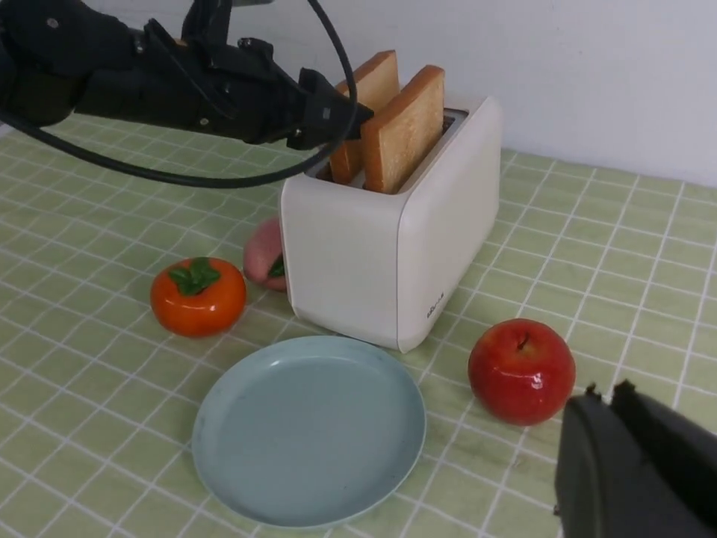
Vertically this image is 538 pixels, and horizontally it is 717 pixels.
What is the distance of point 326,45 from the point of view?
0.91m

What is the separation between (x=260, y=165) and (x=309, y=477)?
499mm

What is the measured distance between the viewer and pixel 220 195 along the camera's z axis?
856 mm

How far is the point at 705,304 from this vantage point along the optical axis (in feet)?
2.08

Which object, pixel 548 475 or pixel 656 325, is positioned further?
pixel 656 325

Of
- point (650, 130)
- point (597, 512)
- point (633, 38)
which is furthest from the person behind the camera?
point (650, 130)

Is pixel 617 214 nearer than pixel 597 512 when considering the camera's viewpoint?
No

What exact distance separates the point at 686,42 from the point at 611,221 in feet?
0.62

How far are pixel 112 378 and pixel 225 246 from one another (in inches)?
8.13

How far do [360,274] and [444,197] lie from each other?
0.09 metres

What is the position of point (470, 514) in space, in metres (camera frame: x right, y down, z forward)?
(0.080, 0.177, 0.490)

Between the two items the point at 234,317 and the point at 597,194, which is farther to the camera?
the point at 597,194

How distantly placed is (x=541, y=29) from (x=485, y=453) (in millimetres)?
472

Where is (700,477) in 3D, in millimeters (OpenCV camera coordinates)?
(43, 26, 86)

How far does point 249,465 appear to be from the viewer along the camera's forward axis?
0.53m

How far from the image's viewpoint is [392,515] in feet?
1.62

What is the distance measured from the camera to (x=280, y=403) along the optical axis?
1.880 ft

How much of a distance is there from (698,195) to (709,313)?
0.20m

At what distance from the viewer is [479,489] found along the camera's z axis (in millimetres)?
504

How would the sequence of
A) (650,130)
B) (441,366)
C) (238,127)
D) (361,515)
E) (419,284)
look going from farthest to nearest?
(650,130) → (441,366) → (419,284) → (361,515) → (238,127)

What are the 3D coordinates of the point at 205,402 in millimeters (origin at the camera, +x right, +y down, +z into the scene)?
(-128, 112, 565)

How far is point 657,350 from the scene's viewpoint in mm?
597

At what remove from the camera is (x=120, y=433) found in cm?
57.2
